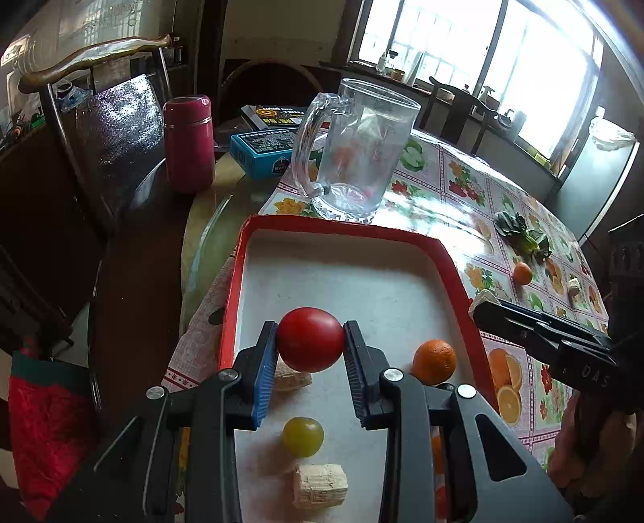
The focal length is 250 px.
[request] Where along the depth axis is the spot at pixel 486,301, counting from the camera? Tell me briefly.
[reply] 12.6 cm or so.
[request] What's the range from the camera to the spot at pixel 294,83? Tell me briefly.
[reply] 126.0 cm, roughly.
[request] Can you measure the green round fruit at 303,437 to the red-rimmed tray at 342,227? Answer in a sentence.
[reply] I'd say 18.1 cm.
[request] Need depth of the red-rimmed tray at 342,227 from the camera. Tell me briefly.
[reply] 23.4 cm.
[request] How distant is the red flask at 189,143 from the red tomato at 310,342? Answer in a sentence.
[reply] It comes to 28.6 cm.
[request] What's the camera's distance to the red tomato at 310,342? Tell me briefly.
[reply] 10.4 cm, roughly.
